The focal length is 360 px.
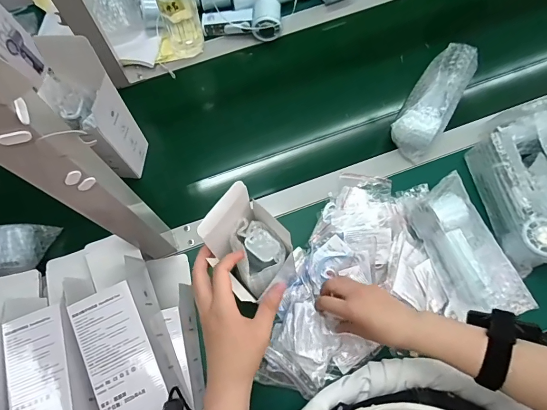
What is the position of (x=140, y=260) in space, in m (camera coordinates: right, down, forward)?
(-0.178, 0.074, 0.471)

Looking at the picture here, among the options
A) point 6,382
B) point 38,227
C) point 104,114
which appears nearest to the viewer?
point 6,382

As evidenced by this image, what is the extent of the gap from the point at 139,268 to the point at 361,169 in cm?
51.3

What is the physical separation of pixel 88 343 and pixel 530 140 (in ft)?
2.270

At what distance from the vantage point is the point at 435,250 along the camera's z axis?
53.9 cm

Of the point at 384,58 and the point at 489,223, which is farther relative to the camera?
the point at 384,58

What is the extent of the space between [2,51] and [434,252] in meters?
0.720

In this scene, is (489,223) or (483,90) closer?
(489,223)

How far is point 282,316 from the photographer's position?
1.757 ft

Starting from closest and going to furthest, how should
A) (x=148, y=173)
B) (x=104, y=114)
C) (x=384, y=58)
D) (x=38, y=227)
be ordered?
1. (x=104, y=114)
2. (x=38, y=227)
3. (x=148, y=173)
4. (x=384, y=58)

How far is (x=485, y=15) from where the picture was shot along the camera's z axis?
58.92 inches

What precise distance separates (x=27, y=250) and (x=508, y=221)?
0.718 m

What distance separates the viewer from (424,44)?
5.985 feet

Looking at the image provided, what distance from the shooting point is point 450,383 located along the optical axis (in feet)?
1.529

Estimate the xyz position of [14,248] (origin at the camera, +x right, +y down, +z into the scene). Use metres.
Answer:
(-0.385, 0.065, 0.511)

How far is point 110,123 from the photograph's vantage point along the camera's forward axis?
492 millimetres

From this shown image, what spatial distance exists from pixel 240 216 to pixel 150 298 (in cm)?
17.7

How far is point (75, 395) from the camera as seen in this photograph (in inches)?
14.90

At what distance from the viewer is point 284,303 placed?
0.541 meters

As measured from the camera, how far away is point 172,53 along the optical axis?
2.225ft

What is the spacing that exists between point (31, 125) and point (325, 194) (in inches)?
18.18

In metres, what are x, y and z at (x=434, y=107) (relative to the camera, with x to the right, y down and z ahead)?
(0.255, -0.156, 0.585)

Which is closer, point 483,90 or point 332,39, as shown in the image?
point 483,90
